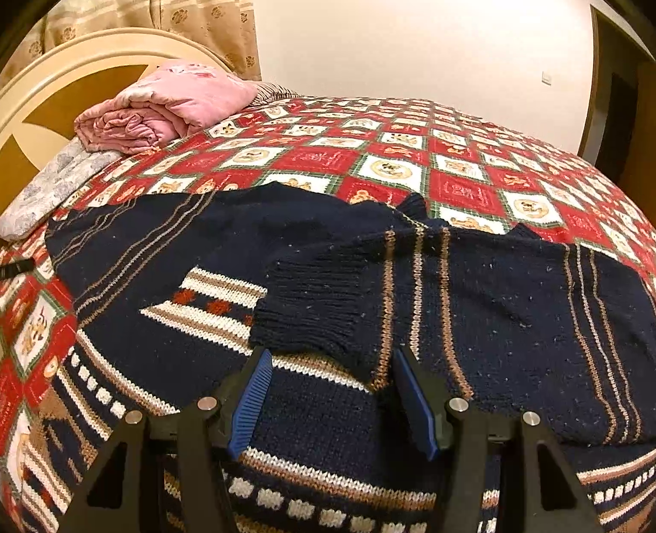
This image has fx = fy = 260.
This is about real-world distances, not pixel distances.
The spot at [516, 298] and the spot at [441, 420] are 116 mm apart.
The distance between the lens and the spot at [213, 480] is 42 mm.
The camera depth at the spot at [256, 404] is 88 mm.
